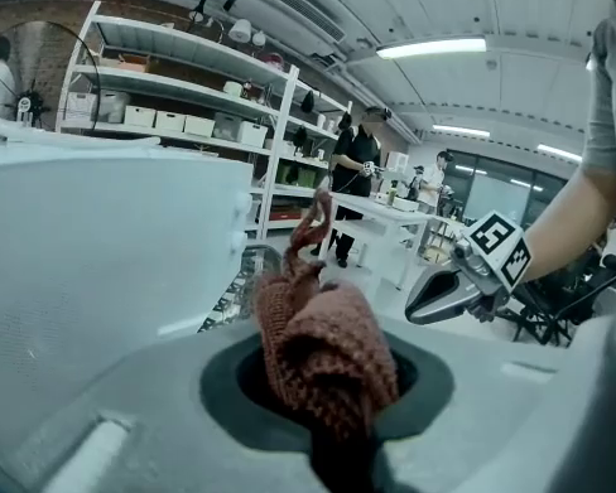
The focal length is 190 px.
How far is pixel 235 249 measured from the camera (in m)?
0.351

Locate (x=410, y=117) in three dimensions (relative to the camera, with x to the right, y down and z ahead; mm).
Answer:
(2552, -3155, 3640)

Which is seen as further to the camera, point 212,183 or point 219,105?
point 219,105

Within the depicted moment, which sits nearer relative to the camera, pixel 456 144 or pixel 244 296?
pixel 244 296

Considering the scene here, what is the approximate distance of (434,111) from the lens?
9.066 feet

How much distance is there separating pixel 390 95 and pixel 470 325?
425.0cm

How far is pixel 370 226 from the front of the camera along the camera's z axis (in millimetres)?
1505

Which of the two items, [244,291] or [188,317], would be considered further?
[244,291]

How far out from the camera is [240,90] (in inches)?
55.78

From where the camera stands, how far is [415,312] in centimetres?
23.8

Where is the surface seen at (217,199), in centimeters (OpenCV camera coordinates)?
(-12.4, -6.1, 24.2)

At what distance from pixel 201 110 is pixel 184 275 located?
7.683ft

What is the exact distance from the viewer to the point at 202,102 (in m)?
1.526

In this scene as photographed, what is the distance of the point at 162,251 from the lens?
154 millimetres

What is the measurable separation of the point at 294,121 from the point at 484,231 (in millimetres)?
2129

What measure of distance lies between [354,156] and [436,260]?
227.8cm

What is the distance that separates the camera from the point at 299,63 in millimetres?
1971
